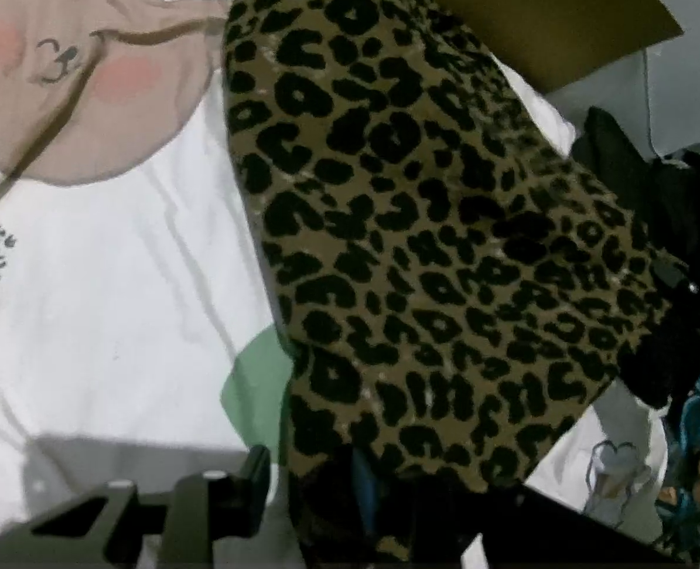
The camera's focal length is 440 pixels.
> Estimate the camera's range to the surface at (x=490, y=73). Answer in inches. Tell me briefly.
The surface at (x=490, y=73) appears at a camera distance of 13.1 inches.
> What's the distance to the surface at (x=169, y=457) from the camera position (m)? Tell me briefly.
Looking through the camera, the surface at (x=169, y=457) is about 0.164 metres away.
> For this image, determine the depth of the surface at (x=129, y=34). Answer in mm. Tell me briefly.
The surface at (x=129, y=34) lies at roughly 228 millimetres from the camera.
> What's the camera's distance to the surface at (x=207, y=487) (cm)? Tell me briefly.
Looking through the camera, the surface at (x=207, y=487) is about 8.6 centimetres away.
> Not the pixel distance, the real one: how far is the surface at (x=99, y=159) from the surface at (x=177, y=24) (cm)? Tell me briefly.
As the crow flies, the surface at (x=99, y=159) to the surface at (x=177, y=24) is 13.1 centimetres.
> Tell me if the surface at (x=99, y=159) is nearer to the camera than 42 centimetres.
yes
